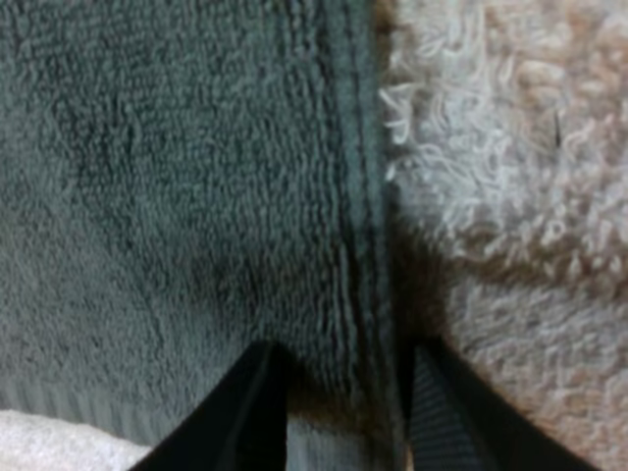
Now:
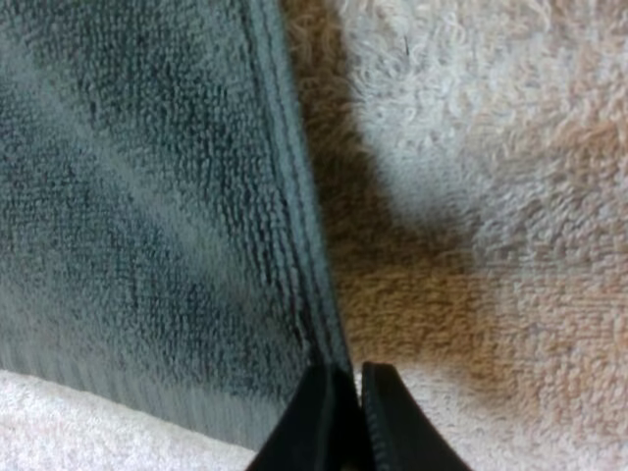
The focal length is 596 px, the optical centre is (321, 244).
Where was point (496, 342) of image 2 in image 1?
out of view
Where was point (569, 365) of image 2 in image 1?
out of view
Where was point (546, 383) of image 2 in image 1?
out of view
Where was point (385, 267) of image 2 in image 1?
hidden
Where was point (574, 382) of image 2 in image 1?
out of view
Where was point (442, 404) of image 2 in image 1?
out of view
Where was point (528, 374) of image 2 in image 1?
out of view
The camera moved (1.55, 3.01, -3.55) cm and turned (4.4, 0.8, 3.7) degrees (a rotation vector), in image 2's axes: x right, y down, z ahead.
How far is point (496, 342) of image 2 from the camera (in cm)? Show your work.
In image 1: out of view, so can't triangulate
Depth: about 14.4 cm
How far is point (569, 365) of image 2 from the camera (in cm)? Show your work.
In image 1: out of view, so can't triangulate
Depth: about 13.9 cm
